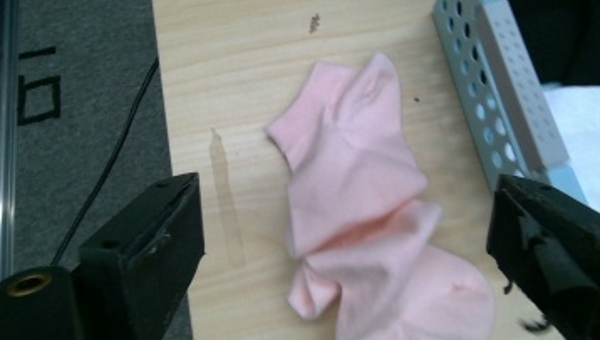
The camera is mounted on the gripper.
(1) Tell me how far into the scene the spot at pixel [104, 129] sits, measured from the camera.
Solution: About 943mm
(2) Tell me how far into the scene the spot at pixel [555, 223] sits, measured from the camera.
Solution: About 70mm
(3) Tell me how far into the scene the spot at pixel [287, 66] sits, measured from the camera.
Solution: About 251mm
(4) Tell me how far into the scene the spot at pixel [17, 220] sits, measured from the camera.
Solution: About 899mm
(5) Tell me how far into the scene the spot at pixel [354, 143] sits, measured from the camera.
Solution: About 234mm
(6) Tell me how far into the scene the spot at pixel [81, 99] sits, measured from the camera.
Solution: About 968mm
